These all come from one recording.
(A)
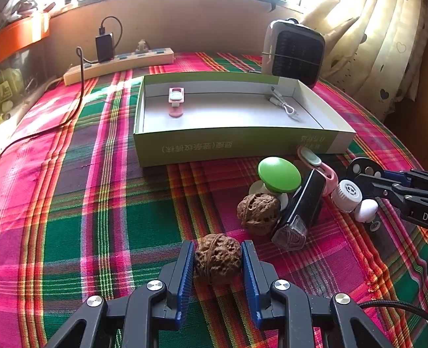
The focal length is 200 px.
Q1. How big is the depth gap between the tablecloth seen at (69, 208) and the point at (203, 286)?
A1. 1.0 inches

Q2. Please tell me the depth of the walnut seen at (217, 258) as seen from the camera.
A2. 3.9 inches

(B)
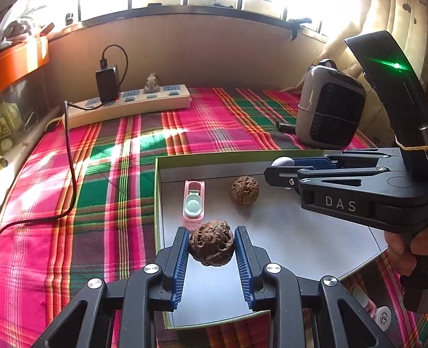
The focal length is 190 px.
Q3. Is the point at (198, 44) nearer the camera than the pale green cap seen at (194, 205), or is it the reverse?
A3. The pale green cap seen at (194, 205)

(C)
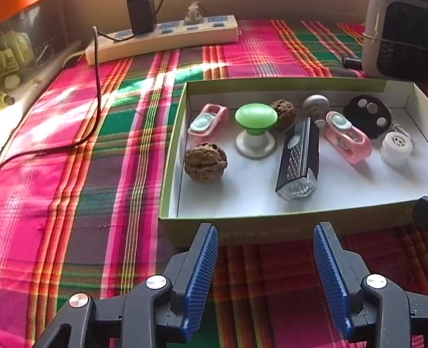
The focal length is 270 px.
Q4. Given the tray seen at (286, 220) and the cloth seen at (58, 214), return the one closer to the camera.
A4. The tray

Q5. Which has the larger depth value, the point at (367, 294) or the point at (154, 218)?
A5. The point at (154, 218)

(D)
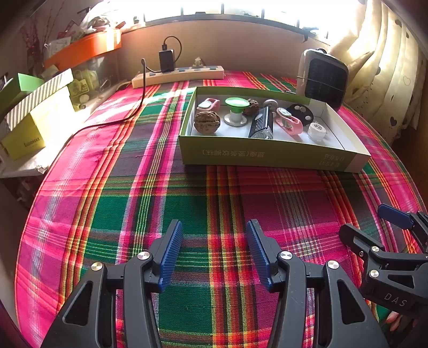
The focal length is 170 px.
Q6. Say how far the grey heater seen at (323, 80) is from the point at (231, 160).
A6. 11.4 inches

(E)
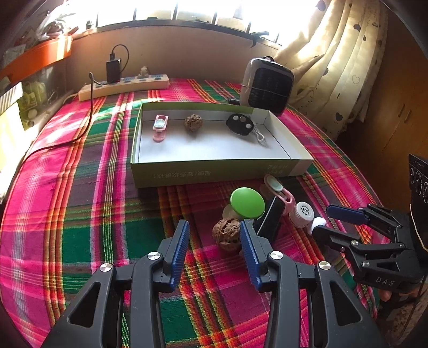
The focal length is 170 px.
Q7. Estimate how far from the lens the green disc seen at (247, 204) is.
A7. 5.7 inches

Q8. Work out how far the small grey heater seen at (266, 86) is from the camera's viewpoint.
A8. 11.9 inches

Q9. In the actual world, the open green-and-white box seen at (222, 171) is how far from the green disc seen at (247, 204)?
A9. 2.0 inches

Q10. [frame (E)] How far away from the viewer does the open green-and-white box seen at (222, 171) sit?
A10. 6.9 inches

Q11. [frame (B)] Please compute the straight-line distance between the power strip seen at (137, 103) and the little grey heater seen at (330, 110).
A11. 12.5 inches

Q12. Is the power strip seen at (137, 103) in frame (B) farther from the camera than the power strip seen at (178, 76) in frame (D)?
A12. No

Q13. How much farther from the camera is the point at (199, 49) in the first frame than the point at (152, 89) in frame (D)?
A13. 7.4 inches

